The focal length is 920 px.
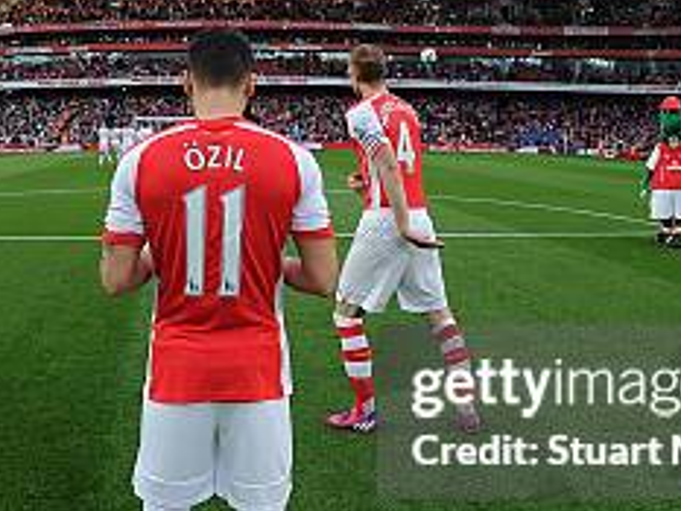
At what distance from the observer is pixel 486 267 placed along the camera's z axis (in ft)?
48.1

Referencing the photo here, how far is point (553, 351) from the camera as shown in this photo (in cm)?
964

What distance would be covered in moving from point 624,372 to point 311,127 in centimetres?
5686

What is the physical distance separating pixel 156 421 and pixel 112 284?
1.91ft

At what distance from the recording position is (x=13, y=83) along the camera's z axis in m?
67.8

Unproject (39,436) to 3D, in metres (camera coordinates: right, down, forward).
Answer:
(-2.31, 1.39, 6.90)

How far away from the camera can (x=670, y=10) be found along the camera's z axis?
245 ft

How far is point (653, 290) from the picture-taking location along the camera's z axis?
13.2 m

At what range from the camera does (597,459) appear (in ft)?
22.4

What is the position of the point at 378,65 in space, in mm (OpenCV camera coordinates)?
(247, -1331, 6488)

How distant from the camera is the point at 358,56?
6.43 metres

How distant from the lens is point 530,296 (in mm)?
12413

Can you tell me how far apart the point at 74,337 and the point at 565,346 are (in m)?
5.21

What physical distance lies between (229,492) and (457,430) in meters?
3.61

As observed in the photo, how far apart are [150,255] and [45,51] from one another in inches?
2883

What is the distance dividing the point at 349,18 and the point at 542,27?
602 inches

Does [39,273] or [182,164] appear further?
[39,273]

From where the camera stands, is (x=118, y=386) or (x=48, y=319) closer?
(x=118, y=386)

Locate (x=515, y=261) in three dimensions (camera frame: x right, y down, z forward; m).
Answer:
(2.73, 0.07, 15.29)

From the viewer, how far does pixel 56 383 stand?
8.26 meters

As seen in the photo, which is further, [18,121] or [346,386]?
[18,121]

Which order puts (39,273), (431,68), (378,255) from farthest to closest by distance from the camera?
(431,68), (39,273), (378,255)

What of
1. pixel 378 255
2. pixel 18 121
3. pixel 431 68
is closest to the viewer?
pixel 378 255
